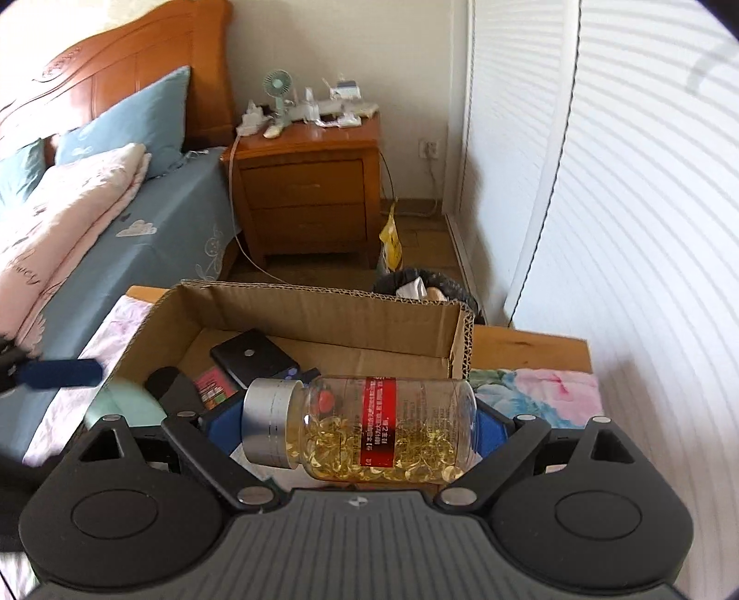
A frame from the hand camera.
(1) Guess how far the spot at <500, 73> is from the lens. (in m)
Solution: 0.695 m from the camera.
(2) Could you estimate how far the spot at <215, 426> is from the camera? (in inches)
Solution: Maybe 4.0 in.
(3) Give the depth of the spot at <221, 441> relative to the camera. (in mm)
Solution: Maybe 105 mm.
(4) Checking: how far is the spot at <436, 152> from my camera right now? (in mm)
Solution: Around 1276 mm.
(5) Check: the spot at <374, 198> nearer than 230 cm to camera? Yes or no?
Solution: Yes
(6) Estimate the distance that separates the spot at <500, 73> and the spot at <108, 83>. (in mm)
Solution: Somewhere around 1412 mm.
